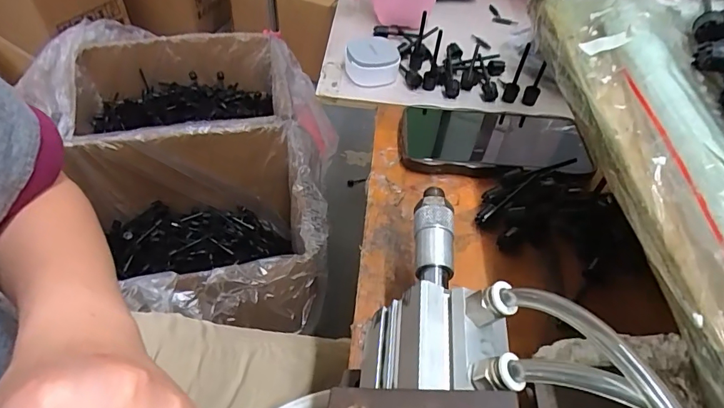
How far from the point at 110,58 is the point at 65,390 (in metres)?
1.05

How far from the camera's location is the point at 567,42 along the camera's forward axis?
10.93 inches

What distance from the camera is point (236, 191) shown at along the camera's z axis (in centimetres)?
88.7

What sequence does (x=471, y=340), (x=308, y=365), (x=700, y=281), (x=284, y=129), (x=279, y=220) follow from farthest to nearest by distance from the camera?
1. (x=279, y=220)
2. (x=284, y=129)
3. (x=308, y=365)
4. (x=471, y=340)
5. (x=700, y=281)

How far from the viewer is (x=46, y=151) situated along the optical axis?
0.947 feet

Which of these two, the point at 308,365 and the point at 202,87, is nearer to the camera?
the point at 308,365

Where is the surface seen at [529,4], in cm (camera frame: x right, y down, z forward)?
(12.4, -14.8, 33.4)

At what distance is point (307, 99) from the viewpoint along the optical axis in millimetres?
1104

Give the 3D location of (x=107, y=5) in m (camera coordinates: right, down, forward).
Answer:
(-0.924, -0.722, 1.638)

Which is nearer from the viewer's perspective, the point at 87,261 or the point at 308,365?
the point at 87,261

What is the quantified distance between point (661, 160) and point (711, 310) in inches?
2.80

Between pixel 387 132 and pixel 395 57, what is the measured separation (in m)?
0.09

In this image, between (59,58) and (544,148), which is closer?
(544,148)

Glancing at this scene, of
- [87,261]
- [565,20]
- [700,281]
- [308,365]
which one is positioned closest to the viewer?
[700,281]

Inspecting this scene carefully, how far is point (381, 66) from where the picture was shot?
1.492 ft

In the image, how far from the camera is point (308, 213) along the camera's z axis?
26.92 inches

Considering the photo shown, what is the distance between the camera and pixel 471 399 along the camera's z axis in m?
0.17

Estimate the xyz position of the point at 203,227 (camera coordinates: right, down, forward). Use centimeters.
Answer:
(-31.5, 4.7, 89.5)

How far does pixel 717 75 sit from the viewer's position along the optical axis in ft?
0.77

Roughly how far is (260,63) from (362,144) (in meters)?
0.47

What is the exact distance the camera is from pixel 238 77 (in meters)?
1.07

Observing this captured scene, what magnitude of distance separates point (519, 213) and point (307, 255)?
355 mm

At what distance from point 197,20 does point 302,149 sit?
1276 mm
